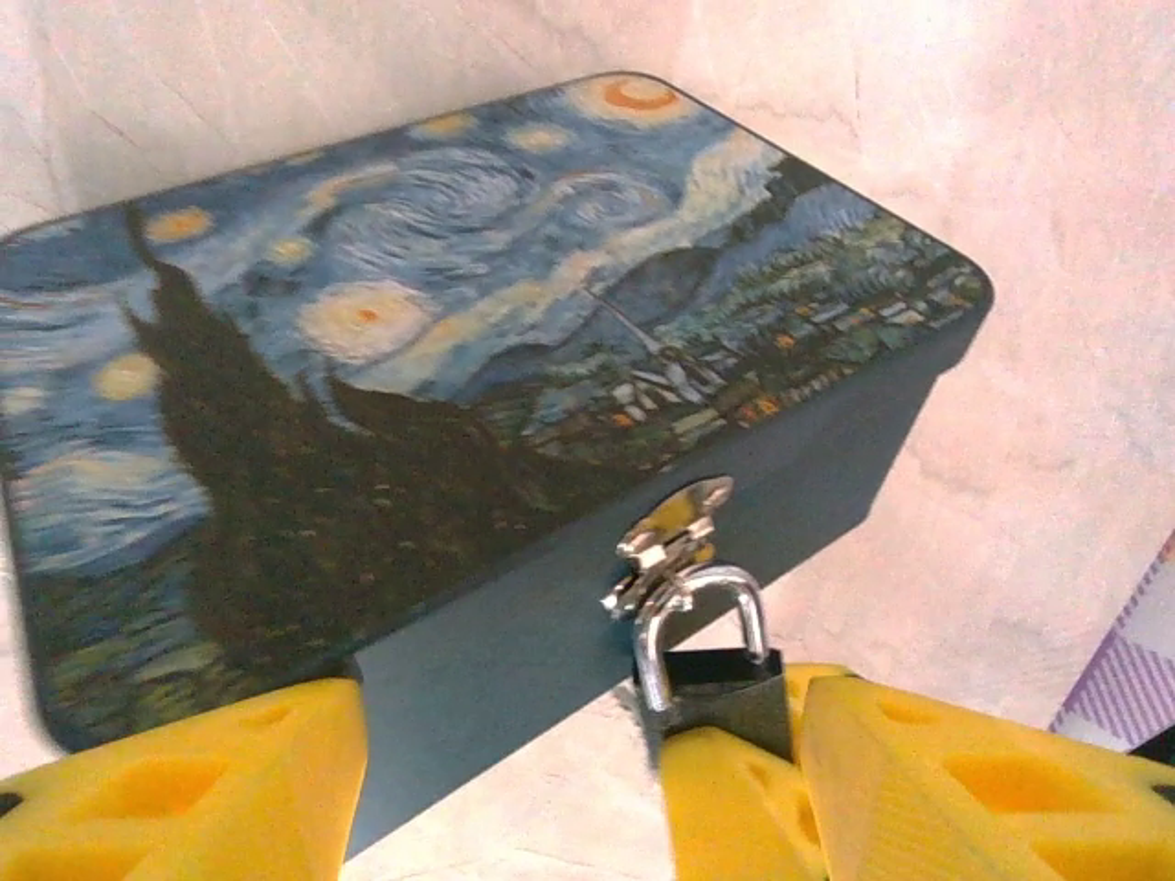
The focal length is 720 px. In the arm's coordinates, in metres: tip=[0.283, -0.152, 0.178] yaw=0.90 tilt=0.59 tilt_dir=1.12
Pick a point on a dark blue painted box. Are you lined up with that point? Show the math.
Dark blue painted box: pixel (425, 368)
Spot straight below the gripper: (500, 631)
Offset right in the picture ≈ 0.005 m (measured in the arm's xy plane; from this camera angle, the point appears left of the landing spot)
Offset up in the picture ≈ 0.034 m
Picture right, in the arm's axes = (cos(yaw), sin(yaw)) = (cos(0.90), sin(0.90)) = (0.622, 0.783)
Picture up, in the arm's axes = (-sin(yaw), cos(yaw)) = (-0.783, 0.622)
Move = offset right × picture right + offset up × picture up = 0.005 × (0.622, 0.783) + 0.034 × (-0.783, 0.622) = (-0.024, 0.025) m
Target = tip + move = (0.283, -0.152) + (-0.024, 0.025) = (0.259, -0.127) m
Distance to move = √((-0.024)² + 0.025²) = 0.035 m
Lined up (within 0.02 m)? 0.035 ≥ 0.02, so no
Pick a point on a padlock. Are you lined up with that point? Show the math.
Padlock: pixel (720, 685)
Spot straight below the gripper: (500, 631)
Offset right in the picture ≈ 0.048 m
Offset up in the picture ≈ -0.030 m
Picture right, in the arm's axes = (cos(yaw), sin(yaw)) = (cos(0.90), sin(0.90)) = (0.622, 0.783)
Picture up, in the arm's axes = (-sin(yaw), cos(yaw)) = (-0.783, 0.622)
Move = offset right × picture right + offset up × picture up = 0.048 × (0.622, 0.783) + (-0.030) × (-0.783, 0.622) = (0.053, 0.019) m
Target = tip + move = (0.283, -0.152) + (0.053, 0.019) = (0.336, -0.133) m
Distance to move = √(0.053² + 0.019²) = 0.056 m
Lined up (within 0.02 m)? 0.056 ≥ 0.02, so no
